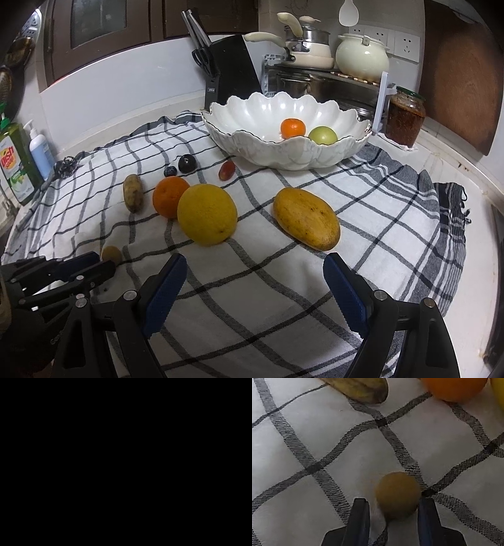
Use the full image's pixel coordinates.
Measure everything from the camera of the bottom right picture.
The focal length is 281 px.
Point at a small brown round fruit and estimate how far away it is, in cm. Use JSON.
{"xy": [398, 494], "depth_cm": 13.0}
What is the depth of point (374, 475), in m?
0.153
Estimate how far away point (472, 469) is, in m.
0.157
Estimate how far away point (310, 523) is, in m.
0.133
